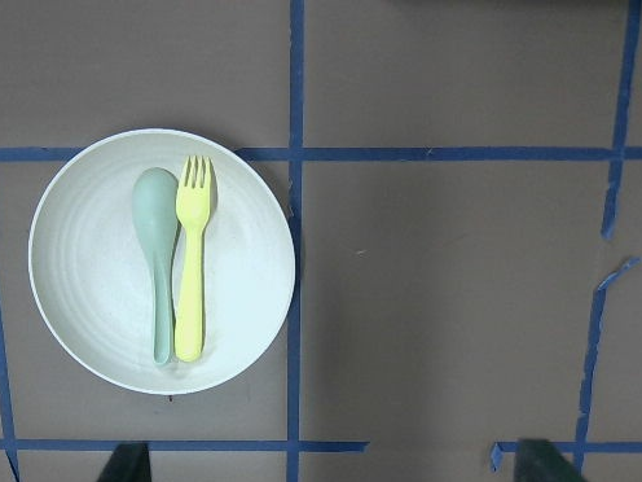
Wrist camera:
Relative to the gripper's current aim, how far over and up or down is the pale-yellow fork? 9.3 centimetres to the left, 1.3 centimetres up
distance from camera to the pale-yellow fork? 45.9 centimetres
